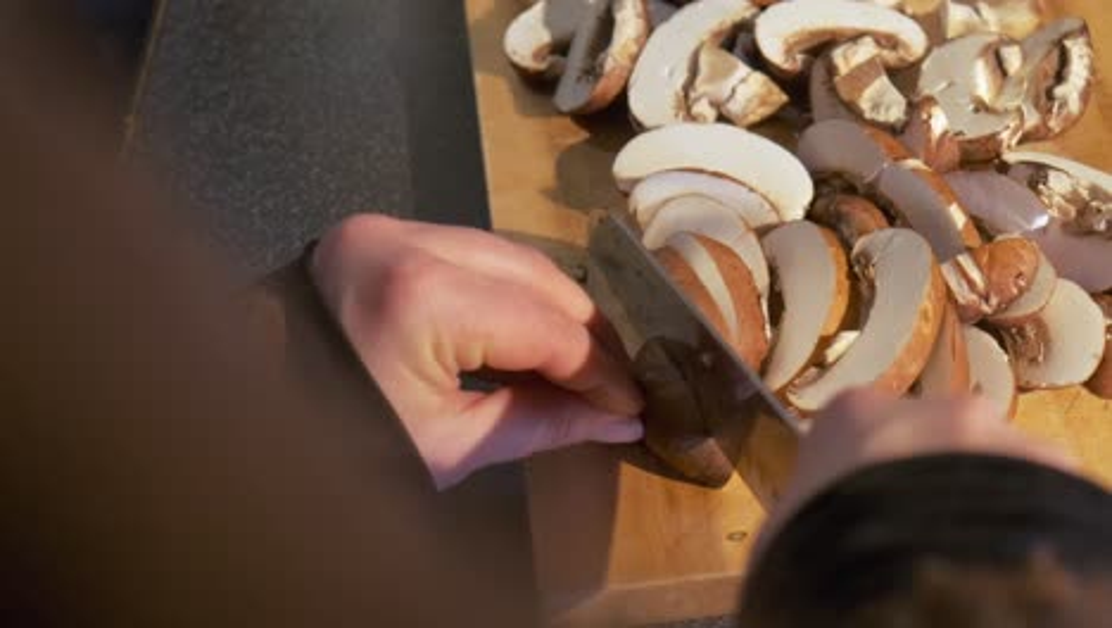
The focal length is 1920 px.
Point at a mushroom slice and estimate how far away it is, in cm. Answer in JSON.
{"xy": [718, 160], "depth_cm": 61.7}
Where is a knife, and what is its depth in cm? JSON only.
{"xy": [690, 372], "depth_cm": 52.9}
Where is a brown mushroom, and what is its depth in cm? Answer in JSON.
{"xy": [885, 319], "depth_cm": 55.2}
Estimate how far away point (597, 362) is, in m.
0.537
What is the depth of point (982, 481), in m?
0.345
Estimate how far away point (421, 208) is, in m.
0.735
